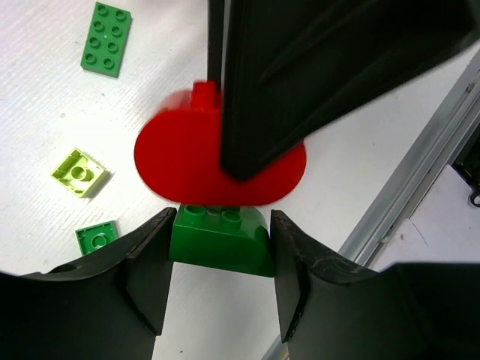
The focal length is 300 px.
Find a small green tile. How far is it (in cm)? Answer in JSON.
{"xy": [92, 238], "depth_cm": 26.2}
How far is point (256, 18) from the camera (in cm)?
7.4
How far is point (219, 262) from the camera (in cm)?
13.0
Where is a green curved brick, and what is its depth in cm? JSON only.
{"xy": [212, 236], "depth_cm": 12.4}
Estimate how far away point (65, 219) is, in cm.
26.8
